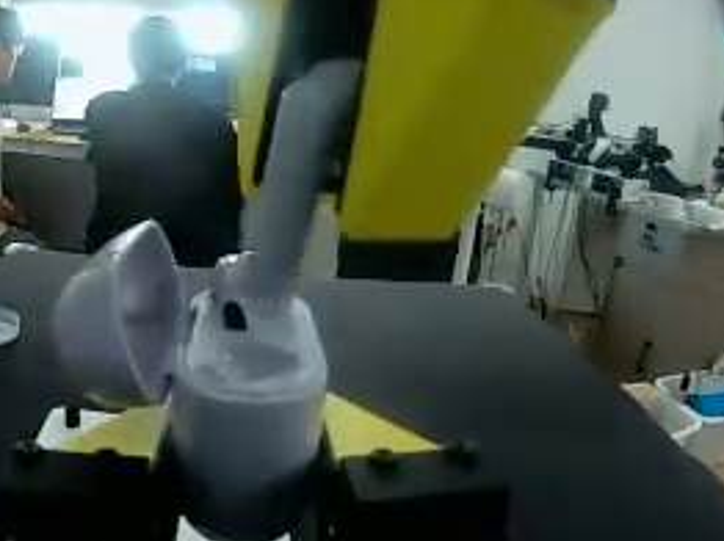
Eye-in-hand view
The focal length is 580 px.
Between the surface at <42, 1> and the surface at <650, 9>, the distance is 10.9 feet.
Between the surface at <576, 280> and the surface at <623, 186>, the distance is 1.6 feet.
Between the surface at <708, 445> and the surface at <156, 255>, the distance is 5.7 feet.
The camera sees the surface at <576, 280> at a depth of 7.6 feet.
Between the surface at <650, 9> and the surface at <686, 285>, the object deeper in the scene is the surface at <650, 9>.
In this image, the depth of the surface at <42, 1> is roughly 7.6 feet.
